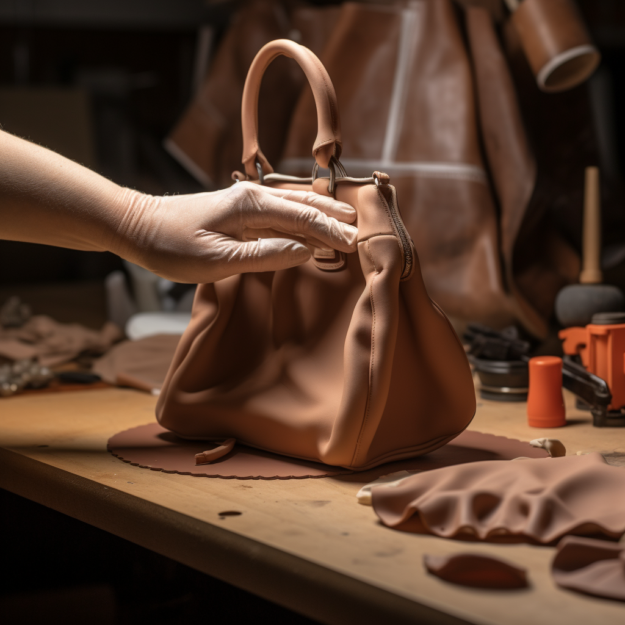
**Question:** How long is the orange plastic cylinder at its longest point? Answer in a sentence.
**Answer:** I'd put the orange plastic cylinder at 66 millimetres.

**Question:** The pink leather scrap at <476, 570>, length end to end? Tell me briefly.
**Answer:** Best guess, 65 millimetres.

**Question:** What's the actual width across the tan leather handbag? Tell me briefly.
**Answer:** 216 millimetres

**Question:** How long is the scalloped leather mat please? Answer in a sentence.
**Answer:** I'd say 362 millimetres.

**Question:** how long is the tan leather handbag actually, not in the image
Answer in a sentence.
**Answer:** I'd put the tan leather handbag at 341 millimetres.

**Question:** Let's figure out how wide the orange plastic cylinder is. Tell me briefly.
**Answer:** Roughly 31 millimetres.

